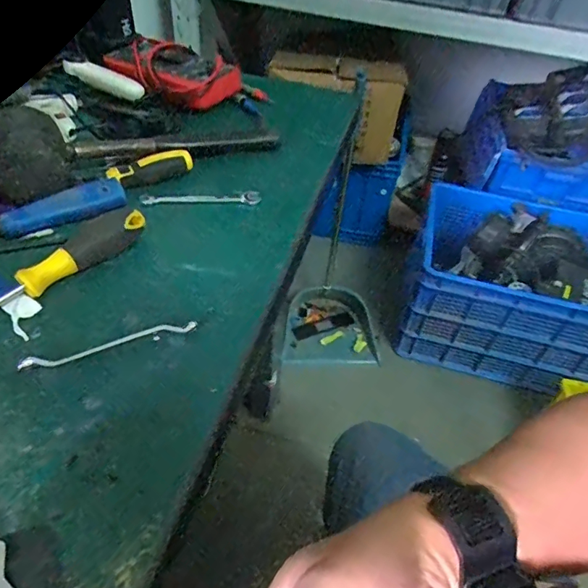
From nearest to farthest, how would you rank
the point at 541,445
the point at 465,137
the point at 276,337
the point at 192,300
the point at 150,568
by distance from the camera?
the point at 150,568, the point at 541,445, the point at 192,300, the point at 276,337, the point at 465,137

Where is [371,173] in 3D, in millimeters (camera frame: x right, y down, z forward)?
(259, -405, 1536)

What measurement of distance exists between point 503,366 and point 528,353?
8.3 centimetres

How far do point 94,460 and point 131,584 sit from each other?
7.5 centimetres

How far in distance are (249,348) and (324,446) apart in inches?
32.84

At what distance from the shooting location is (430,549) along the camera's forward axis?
23.2 centimetres

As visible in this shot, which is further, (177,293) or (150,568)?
(177,293)

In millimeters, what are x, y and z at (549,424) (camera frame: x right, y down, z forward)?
(160, 82, 286)

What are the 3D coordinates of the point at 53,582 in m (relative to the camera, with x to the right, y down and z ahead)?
(-0.120, 0.145, 0.229)

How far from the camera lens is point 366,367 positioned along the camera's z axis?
1.359 meters

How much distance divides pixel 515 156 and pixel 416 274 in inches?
22.32

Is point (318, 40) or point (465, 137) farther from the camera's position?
point (465, 137)

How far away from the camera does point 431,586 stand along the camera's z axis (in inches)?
8.99

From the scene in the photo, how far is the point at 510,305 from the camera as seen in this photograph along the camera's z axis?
1.140 metres

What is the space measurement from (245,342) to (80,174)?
0.778 ft

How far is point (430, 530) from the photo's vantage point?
0.778ft

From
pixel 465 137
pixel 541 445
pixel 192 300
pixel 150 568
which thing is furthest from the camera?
pixel 465 137

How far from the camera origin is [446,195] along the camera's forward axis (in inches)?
53.02

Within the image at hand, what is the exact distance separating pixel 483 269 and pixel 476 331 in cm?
22.1

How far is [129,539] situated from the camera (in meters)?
0.248

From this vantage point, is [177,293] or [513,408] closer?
[177,293]

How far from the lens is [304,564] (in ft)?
0.721

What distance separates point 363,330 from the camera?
1.399 m
